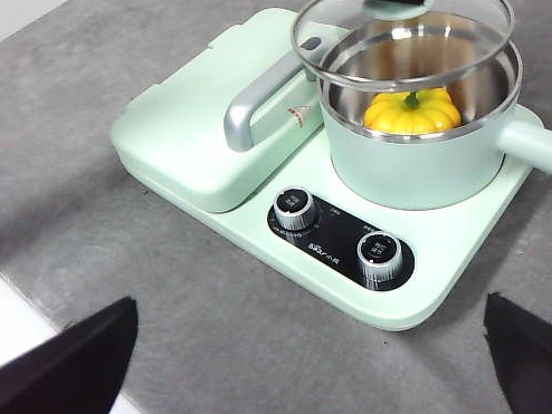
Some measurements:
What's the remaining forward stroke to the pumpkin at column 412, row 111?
Estimated 30.6 cm.
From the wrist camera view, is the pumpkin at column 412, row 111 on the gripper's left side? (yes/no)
No
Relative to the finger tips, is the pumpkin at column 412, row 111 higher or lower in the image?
In the image, the pumpkin at column 412, row 111 appears higher than the finger tips.
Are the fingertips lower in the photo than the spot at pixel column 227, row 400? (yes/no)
No.
